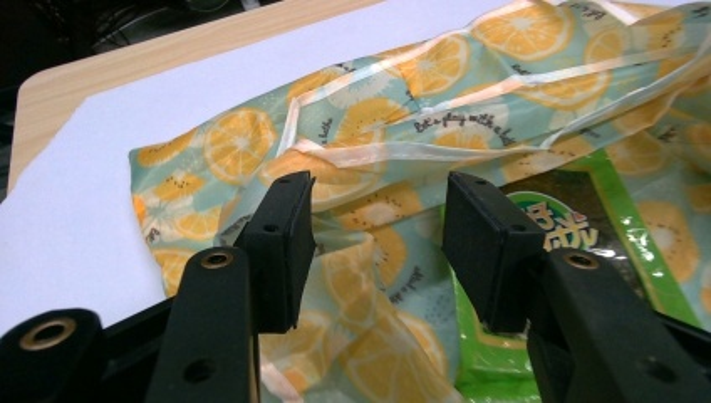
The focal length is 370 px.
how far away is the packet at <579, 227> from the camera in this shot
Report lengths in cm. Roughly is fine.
19
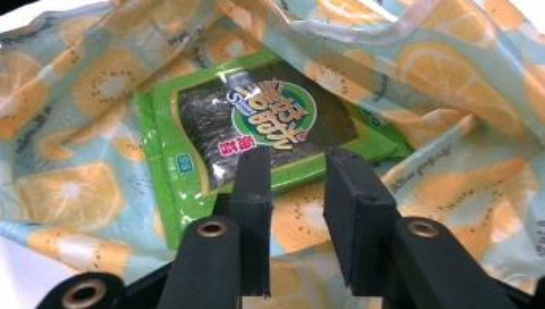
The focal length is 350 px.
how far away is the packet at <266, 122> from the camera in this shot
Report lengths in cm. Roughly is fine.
20
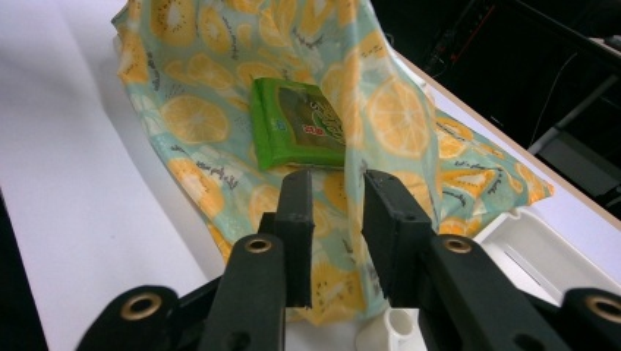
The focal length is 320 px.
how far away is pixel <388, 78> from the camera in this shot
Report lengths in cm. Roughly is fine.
16
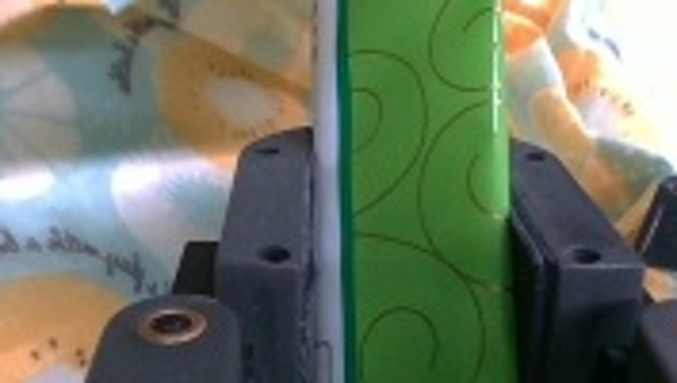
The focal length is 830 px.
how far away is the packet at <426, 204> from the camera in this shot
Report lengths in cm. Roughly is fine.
9
